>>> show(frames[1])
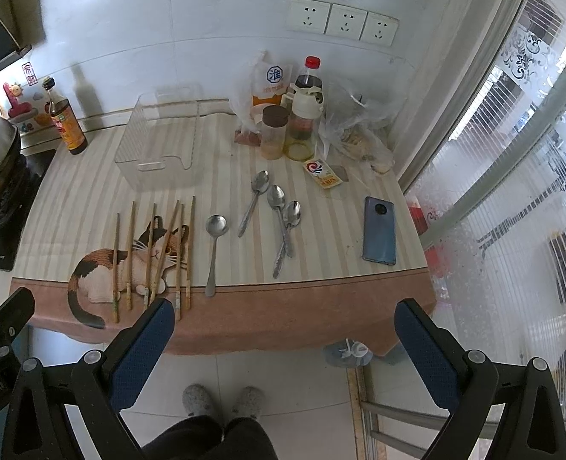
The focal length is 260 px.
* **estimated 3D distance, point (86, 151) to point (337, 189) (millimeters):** 690
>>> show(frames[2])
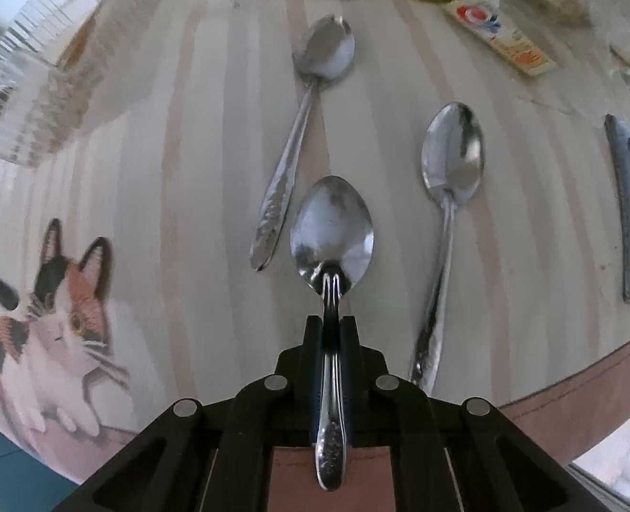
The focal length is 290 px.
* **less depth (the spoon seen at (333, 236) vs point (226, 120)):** spoon seen at (333, 236)
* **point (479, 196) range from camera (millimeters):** 142
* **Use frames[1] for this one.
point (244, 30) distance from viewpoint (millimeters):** 465
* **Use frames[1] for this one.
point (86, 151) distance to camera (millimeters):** 564
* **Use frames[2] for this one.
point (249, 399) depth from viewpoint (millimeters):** 70
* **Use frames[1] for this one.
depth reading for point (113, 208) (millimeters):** 496
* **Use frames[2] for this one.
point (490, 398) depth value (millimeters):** 130
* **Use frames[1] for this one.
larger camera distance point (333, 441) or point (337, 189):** point (333, 441)
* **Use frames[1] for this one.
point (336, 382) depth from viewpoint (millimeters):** 1071
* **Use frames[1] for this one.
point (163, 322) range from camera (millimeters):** 99
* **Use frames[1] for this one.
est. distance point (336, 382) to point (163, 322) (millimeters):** 1222
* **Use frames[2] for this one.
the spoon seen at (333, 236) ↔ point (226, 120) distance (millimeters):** 99
